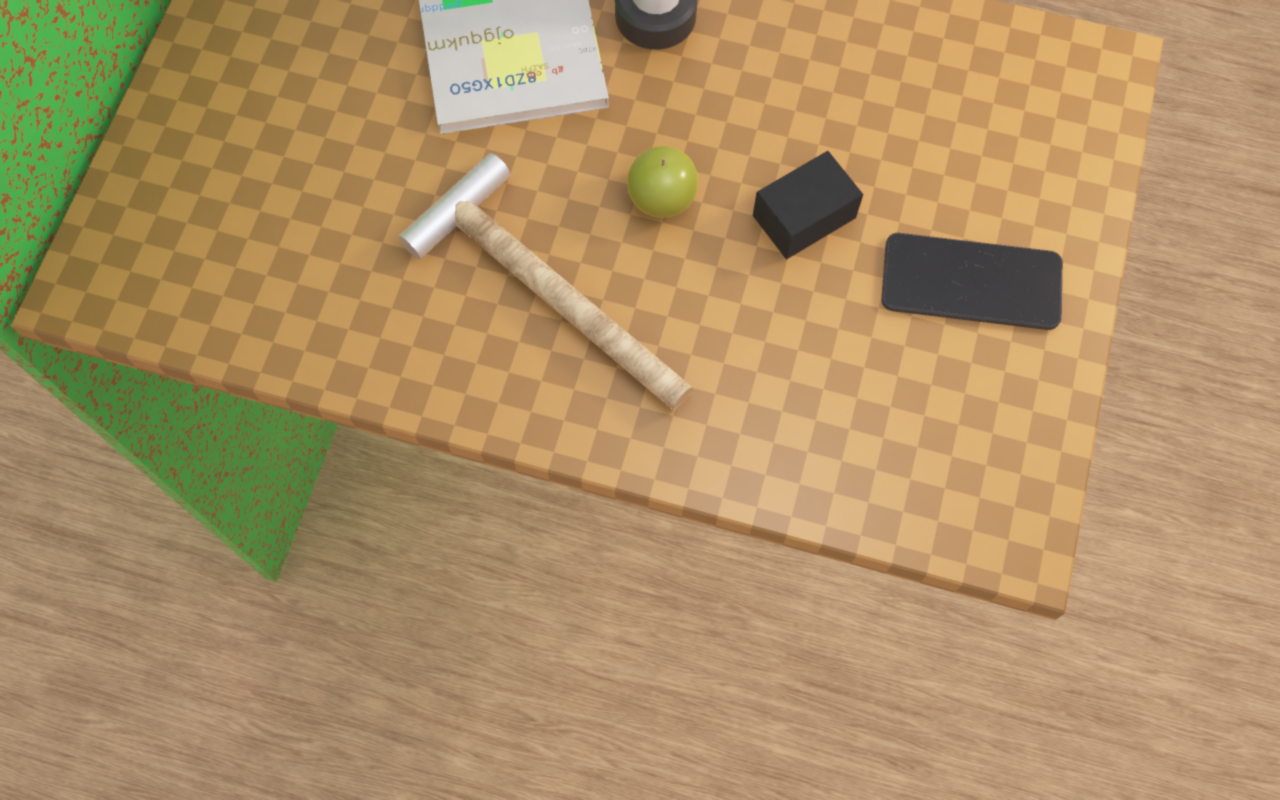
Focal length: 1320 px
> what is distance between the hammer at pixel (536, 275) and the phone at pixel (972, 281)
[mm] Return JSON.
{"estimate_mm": 371}
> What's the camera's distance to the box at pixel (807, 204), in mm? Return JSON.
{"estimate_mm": 1116}
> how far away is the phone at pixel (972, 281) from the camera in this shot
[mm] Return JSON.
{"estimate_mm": 1130}
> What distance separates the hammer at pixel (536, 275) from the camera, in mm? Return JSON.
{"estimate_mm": 1113}
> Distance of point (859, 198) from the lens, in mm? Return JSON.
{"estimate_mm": 1123}
